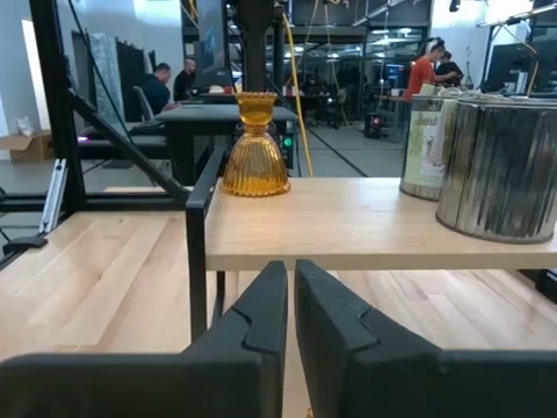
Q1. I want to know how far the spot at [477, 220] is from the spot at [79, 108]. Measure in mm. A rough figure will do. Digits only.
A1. 663

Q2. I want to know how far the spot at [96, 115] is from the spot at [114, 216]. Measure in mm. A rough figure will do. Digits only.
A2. 192

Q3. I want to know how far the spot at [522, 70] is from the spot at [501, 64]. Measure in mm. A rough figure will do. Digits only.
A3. 189

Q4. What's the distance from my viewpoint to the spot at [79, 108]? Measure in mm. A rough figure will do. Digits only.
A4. 661

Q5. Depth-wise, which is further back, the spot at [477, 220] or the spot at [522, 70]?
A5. spot at [522, 70]

